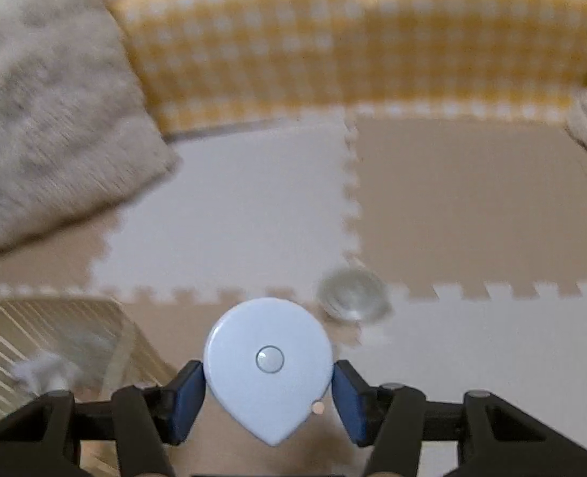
Looking through the camera, the pale blue teardrop-shaped tape measure seen at <269, 365> is about 13.0 cm away.
The distance from the camera to pixel <481, 401> is 8.2 cm.
The depth at pixel <269, 101> is 53.4 cm.
In this image, the depth of pixel <318, 246> is roughly 38.5 cm.
From the lens, pixel <484, 350> is about 27.9 cm away.
